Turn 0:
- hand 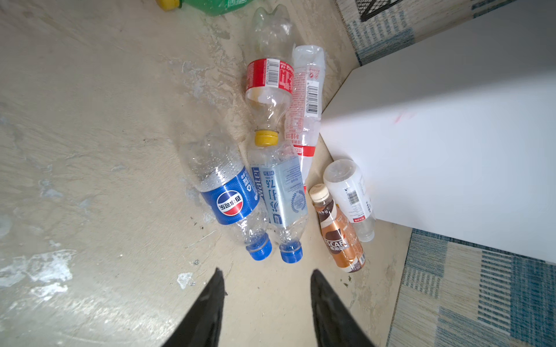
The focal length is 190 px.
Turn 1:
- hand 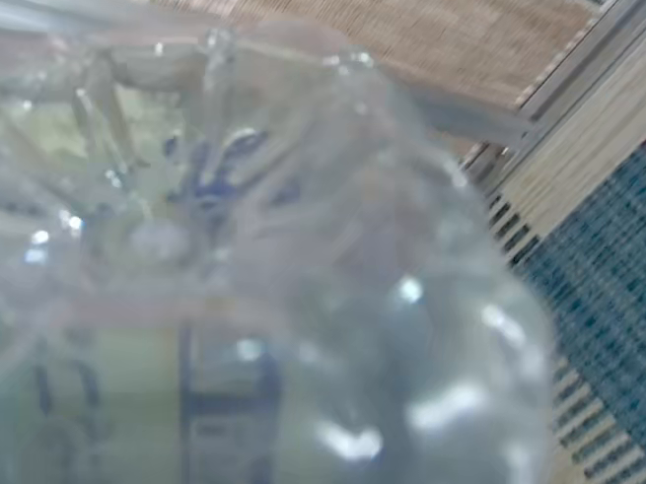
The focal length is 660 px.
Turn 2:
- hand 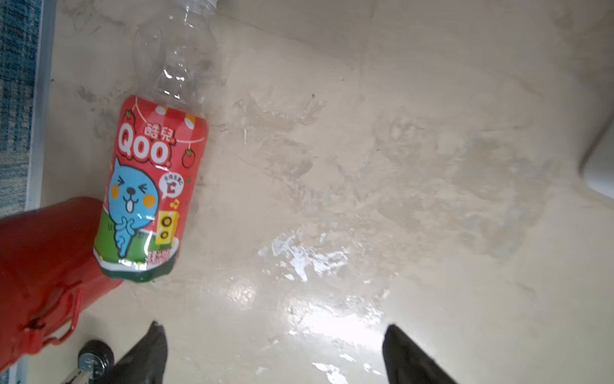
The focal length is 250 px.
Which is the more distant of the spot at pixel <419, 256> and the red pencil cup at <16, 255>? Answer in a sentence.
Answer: The spot at pixel <419, 256> lies farther out.
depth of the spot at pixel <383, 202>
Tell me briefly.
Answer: Looks like 22.2 cm.
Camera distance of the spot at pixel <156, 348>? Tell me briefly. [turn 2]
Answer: 7.9 cm from the camera.
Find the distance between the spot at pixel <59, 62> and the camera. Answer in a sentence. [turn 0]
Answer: Its depth is about 15.9 cm.
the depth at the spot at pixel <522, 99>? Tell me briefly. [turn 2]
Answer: 21.0 cm, roughly.
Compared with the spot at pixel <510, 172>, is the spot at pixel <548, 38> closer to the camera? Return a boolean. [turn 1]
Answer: True
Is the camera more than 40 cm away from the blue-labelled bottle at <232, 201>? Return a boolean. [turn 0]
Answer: False
